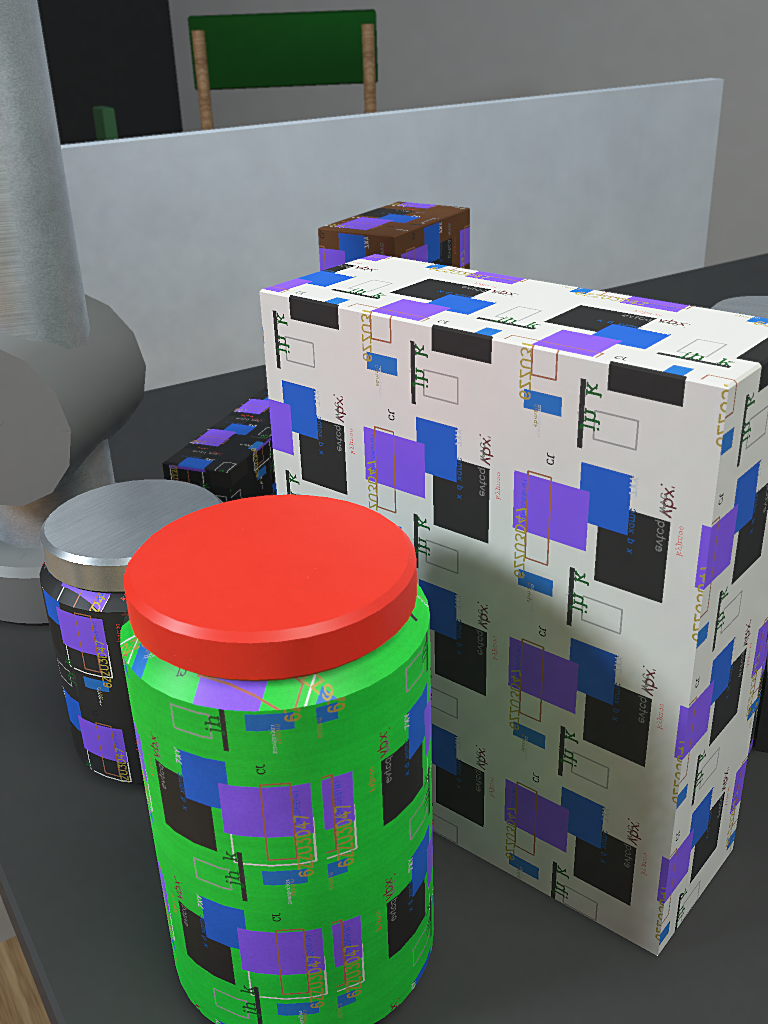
I'd like the distance from the camera to the box at pixel column 554, row 554. 31.6 centimeters
I'd like the distance from the camera to the jar at pixel column 286, row 755. 27.0 centimeters
I'd like the distance from the camera to pixel column 267, row 749. 26.8 centimeters
I'd like the distance from the camera to pixel column 129, row 747. 41.9 centimeters
I'd like the distance from the camera to pixel column 349, row 966. 31.0 centimeters
